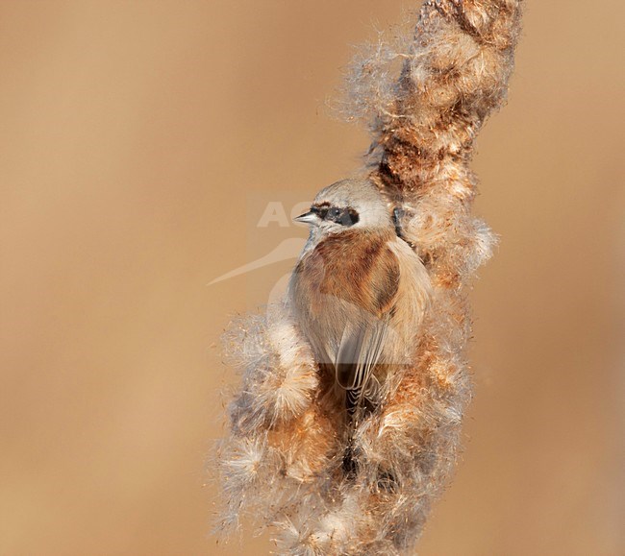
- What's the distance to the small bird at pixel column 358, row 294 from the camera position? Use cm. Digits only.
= 33.9
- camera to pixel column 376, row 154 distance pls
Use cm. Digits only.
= 36.5
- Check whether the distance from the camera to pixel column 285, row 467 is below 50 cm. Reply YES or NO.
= YES
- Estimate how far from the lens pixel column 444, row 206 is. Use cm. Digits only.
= 34.9
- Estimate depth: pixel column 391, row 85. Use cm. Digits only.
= 35.9
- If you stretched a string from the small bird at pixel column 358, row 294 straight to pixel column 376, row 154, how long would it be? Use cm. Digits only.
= 5.6
